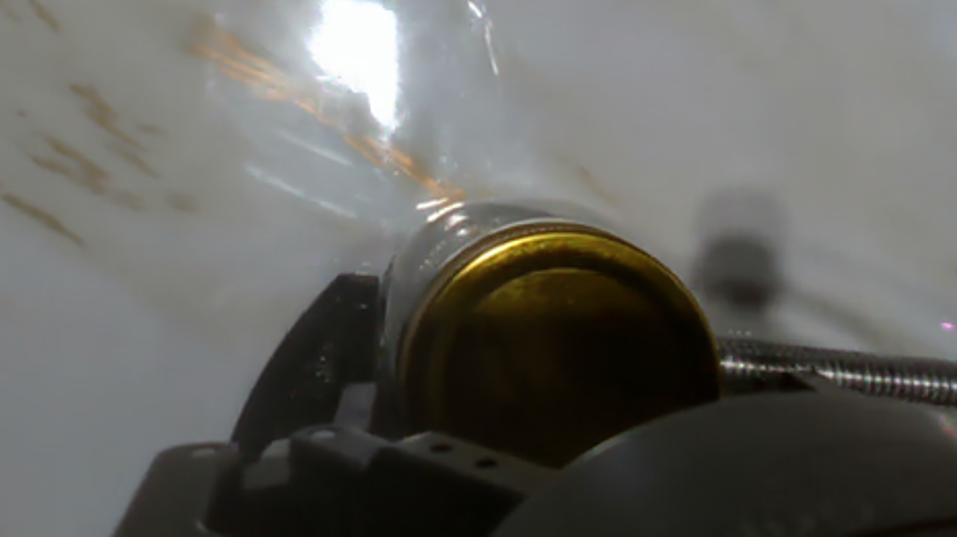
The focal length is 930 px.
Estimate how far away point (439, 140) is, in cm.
29.3
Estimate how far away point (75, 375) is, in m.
0.29
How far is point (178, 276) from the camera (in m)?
0.29
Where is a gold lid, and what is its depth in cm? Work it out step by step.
Position in the image: (560, 340)
Endpoints: (406, 403), (679, 284)
Size in pixels = √((679 - 406)² + (403 - 284)²) = 298 px
Actual size ≈ 6.5 cm
Depth = focal length · actual size / size in pixels = 930 · 6.5 / 298 = 20.3 cm
